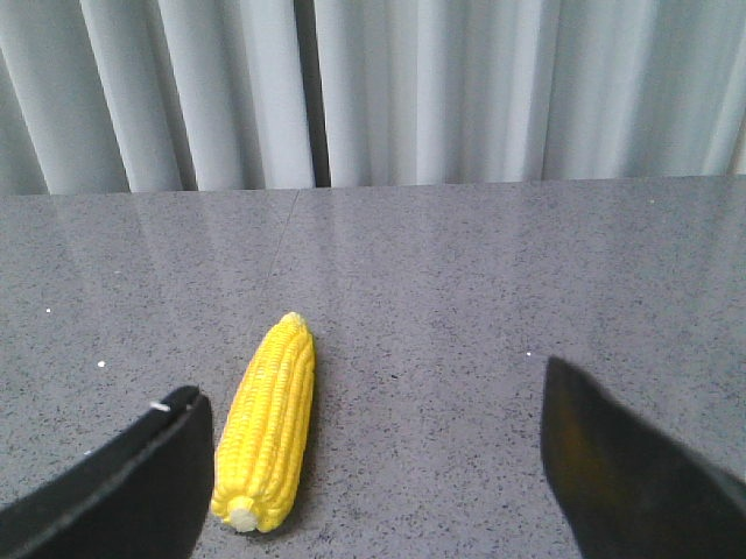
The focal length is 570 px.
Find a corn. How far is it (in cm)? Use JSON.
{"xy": [268, 422], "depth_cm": 33.6}
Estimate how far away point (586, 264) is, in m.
0.553
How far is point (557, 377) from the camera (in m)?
0.112
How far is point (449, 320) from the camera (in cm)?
48.7
